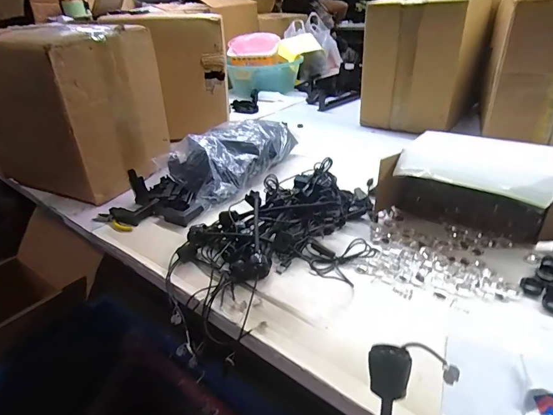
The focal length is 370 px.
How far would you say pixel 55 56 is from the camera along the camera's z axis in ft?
2.222

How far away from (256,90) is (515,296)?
1268 mm

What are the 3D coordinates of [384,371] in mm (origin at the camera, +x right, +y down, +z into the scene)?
(75, 115, 254)

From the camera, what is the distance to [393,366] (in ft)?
0.826

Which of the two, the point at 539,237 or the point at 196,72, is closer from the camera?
the point at 539,237

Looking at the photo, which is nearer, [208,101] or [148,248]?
[148,248]

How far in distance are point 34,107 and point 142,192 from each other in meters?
0.498

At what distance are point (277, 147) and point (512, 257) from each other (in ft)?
1.827

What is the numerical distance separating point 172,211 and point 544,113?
0.888 metres

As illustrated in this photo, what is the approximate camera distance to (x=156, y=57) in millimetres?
929

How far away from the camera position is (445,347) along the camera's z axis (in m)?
0.457

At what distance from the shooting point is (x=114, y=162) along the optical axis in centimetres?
86.5

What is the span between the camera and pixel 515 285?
1.736 feet

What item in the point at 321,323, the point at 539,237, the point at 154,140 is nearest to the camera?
the point at 321,323

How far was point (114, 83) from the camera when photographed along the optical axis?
31.34 inches

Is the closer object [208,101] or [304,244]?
[304,244]

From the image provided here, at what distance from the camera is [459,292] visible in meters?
0.532

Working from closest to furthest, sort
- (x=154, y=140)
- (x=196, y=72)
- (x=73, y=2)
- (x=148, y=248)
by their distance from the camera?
(x=148, y=248), (x=154, y=140), (x=196, y=72), (x=73, y=2)

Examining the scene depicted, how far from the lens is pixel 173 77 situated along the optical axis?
1.009m

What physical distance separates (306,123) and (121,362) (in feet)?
2.978

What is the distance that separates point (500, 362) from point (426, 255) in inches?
7.82

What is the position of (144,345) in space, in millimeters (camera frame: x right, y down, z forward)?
(-347, 364, 942)

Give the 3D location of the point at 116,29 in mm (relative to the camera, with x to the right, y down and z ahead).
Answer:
(-345, -381, 792)
